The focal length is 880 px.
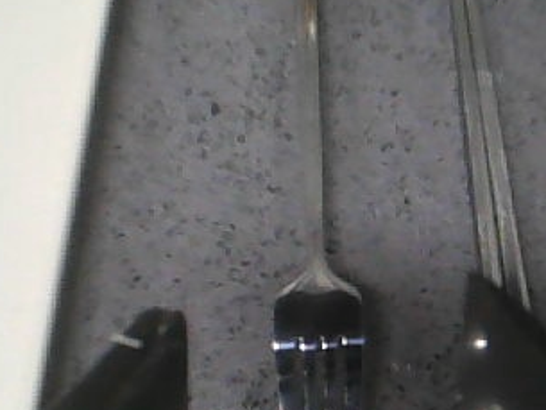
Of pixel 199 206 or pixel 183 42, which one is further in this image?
pixel 183 42

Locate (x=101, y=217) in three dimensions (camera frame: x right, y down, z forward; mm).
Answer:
(-50, 3, 264)

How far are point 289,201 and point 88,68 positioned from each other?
7.5cm

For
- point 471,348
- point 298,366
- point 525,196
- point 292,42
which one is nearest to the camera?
point 471,348

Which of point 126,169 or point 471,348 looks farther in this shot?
point 126,169

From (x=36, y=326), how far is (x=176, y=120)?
2.85 inches

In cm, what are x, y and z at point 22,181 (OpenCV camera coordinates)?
(-7.4, -0.7, 26.7)

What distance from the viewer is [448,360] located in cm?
24.4

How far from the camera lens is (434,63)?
27.7cm

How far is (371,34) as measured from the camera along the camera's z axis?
0.281 meters

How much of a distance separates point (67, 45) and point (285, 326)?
116 millimetres

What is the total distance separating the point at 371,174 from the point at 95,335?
0.091 metres

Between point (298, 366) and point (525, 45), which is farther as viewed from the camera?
point (525, 45)

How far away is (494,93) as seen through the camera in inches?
10.59

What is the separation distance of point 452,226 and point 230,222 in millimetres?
65

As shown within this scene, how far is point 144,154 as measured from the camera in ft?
0.884

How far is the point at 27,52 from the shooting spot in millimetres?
283

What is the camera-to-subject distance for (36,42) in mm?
284

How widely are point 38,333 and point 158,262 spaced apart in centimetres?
3.7

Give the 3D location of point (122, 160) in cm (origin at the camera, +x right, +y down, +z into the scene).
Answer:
(-4.5, -1.4, 26.9)

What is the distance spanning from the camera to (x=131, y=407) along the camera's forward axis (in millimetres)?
91

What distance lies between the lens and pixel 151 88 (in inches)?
10.93

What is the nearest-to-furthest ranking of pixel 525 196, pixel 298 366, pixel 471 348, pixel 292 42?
pixel 471 348 → pixel 298 366 → pixel 525 196 → pixel 292 42
